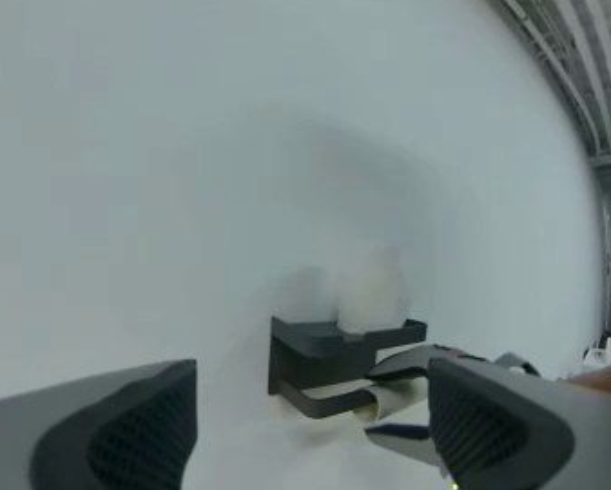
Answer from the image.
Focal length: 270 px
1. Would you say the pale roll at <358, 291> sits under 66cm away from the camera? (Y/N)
Y
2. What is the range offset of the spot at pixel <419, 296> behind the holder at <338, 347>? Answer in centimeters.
18.2cm
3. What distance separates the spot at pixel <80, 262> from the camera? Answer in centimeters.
21.3cm
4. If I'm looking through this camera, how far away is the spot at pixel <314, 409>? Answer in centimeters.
23.6cm
